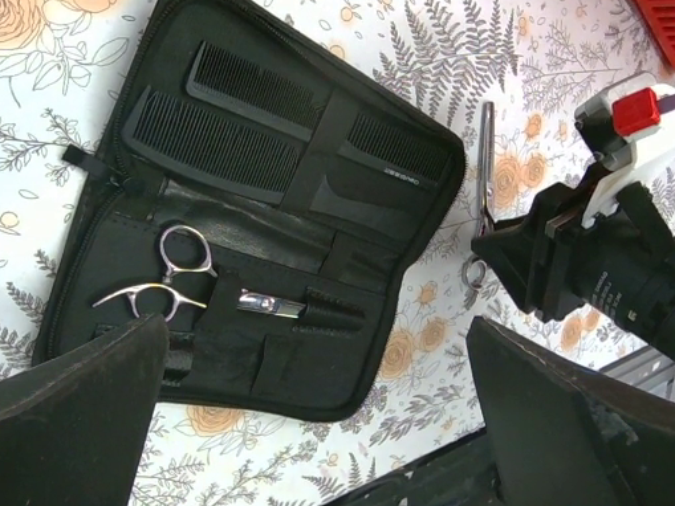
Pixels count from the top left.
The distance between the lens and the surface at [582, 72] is 18.6 inches.
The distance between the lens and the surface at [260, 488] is 13.9 inches.
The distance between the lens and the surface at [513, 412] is 4.6 inches.
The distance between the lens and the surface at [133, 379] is 4.9 inches.
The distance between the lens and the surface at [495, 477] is 21.0 inches.
